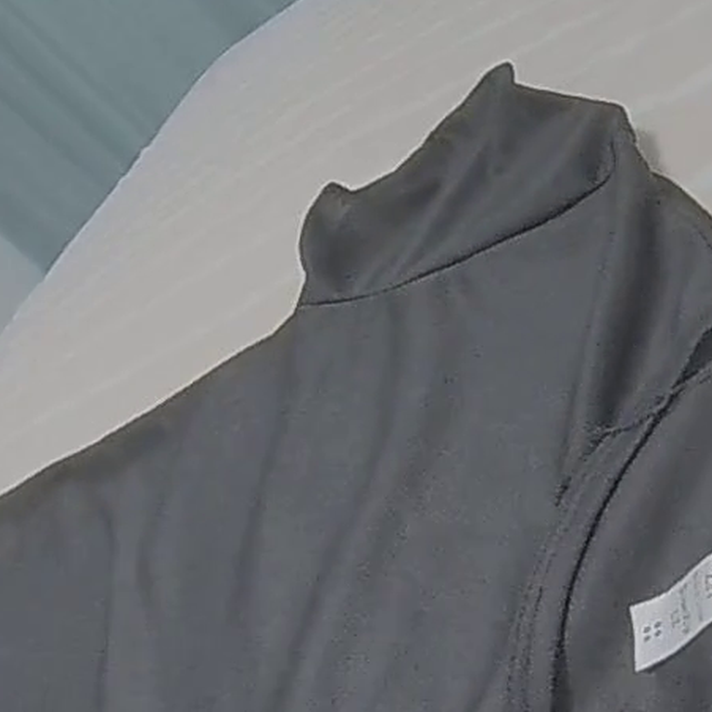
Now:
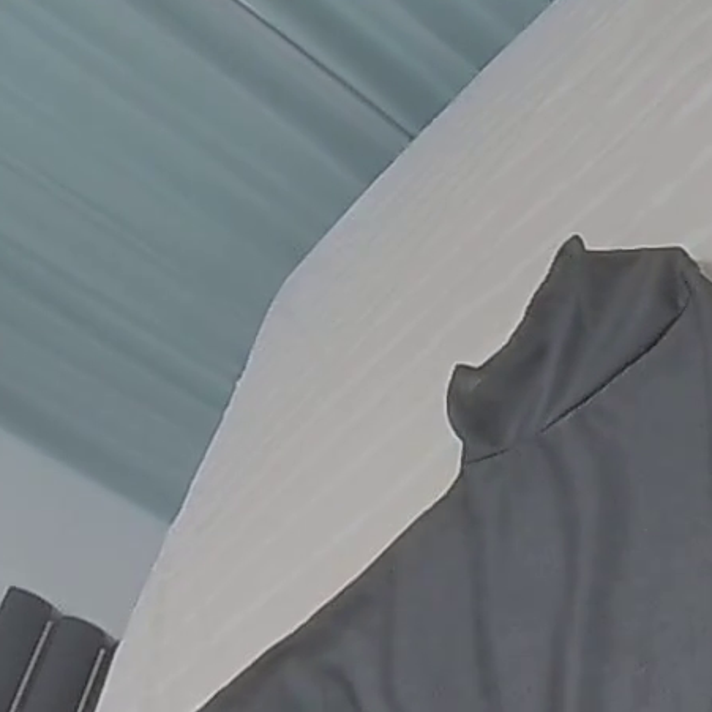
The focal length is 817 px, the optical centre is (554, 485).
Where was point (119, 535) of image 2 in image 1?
[2, 285]
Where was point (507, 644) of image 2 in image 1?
[273, 544]
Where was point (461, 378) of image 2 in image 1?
[330, 199]
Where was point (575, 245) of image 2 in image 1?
[504, 75]
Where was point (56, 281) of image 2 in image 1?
out of view
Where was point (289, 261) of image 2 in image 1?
[240, 34]
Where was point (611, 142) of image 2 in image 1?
out of view
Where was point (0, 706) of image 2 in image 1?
out of view
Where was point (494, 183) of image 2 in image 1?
out of view
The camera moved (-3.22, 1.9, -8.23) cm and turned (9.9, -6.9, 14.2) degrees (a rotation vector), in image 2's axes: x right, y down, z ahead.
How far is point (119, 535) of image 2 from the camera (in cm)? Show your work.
In image 1: (2, 285)
Lens distortion: too large to triangulate
Depth ≈ 251.4 cm
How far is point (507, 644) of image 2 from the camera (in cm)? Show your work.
In image 1: (273, 544)
Lens distortion: too large to triangulate
Depth ≈ 37.5 cm
